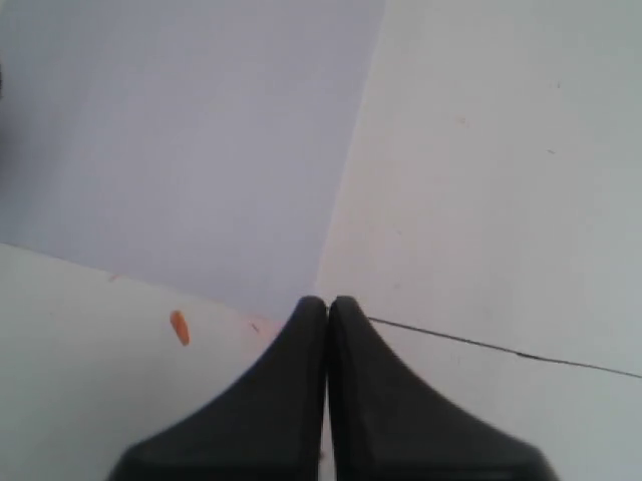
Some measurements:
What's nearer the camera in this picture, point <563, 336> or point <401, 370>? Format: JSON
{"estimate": "point <401, 370>"}
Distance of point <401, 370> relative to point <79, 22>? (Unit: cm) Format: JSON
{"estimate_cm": 37.7}
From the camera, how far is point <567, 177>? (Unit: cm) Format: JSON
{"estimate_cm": 24.8}
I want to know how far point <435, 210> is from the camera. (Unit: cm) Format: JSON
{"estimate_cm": 26.3}
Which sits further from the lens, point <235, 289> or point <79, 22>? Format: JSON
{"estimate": "point <79, 22>"}
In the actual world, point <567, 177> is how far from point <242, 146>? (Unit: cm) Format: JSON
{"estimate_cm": 18.1}
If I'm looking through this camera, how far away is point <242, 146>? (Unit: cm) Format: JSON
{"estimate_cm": 30.4}
